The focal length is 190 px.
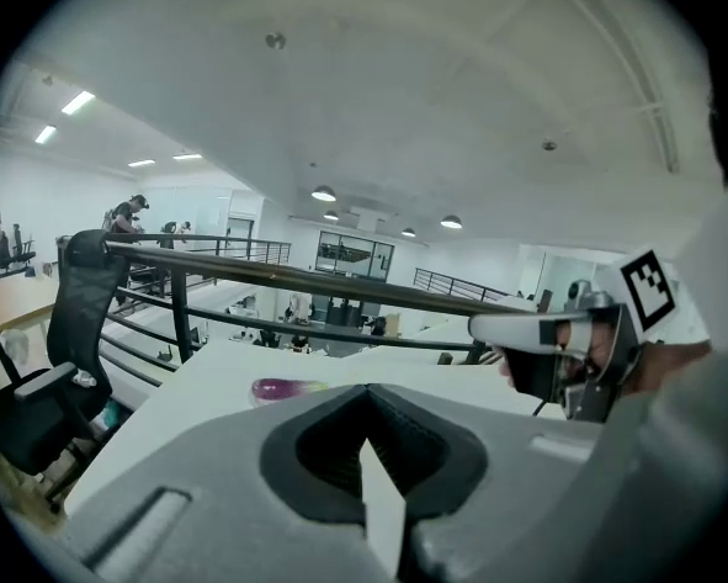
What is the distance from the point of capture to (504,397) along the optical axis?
0.515 m

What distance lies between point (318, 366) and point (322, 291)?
260 millimetres

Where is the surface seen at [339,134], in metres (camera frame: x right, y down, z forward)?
(-0.471, -2.956, 2.923)

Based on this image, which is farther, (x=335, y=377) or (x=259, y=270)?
(x=259, y=270)

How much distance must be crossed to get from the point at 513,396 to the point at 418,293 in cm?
54.6

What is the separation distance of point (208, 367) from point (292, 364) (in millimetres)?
233

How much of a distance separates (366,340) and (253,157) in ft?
13.146

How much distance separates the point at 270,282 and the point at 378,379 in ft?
1.608

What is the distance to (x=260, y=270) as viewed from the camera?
0.606 metres

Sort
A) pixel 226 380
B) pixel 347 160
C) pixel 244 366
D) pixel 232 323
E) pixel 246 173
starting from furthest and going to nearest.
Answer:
pixel 347 160 → pixel 246 173 → pixel 232 323 → pixel 244 366 → pixel 226 380

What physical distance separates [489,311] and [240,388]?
38.28 inches

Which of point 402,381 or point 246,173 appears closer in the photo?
point 402,381

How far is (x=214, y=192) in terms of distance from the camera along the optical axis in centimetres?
414.9

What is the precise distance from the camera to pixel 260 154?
291.3 cm

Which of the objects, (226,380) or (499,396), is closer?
(226,380)

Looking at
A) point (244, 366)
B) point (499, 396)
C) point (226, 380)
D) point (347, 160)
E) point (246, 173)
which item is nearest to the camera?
point (226, 380)

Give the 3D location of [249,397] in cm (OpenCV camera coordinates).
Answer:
(-25.9, 23.7, 34.6)

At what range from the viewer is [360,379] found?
0.518m

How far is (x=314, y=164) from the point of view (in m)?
4.037

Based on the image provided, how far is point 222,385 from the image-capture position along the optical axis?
1.156 feet

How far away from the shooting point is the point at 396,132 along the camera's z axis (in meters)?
2.676

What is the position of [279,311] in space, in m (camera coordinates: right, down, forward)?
(-3.949, 0.901, 8.194)

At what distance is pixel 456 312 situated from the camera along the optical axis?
74.5cm
